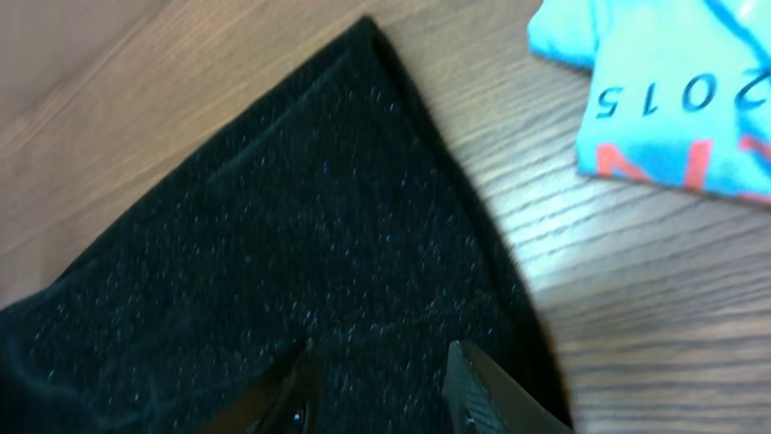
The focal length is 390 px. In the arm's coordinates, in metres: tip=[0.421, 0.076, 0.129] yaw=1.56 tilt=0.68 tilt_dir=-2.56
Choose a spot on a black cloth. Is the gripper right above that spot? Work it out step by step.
Black cloth: pixel (315, 235)
Where the gripper would land: (481, 307)
Gap right in the picture ~ -0.110 m
Gap up in the picture ~ 0.042 m
Picture right, in the arm's axes = (cos(yaw), sin(yaw)) = (cos(1.56), sin(1.56)) = (0.011, 1.000)
Picture up, in the arm's axes = (-sin(yaw), cos(yaw)) = (-1.000, 0.011)
Move = gap right * picture right + gap up * picture up = -0.110 * (0.011, 1.000) + 0.042 * (-1.000, 0.011) = (-0.043, -0.110) m
New position = tip + move = (0.421, 0.076) + (-0.043, -0.110) = (0.378, -0.034) m
Distance to move = sqrt((-0.043)**2 + (-0.110)**2) = 0.118 m
Lined up (within 0.02 m)? 0.118 >= 0.02, so no
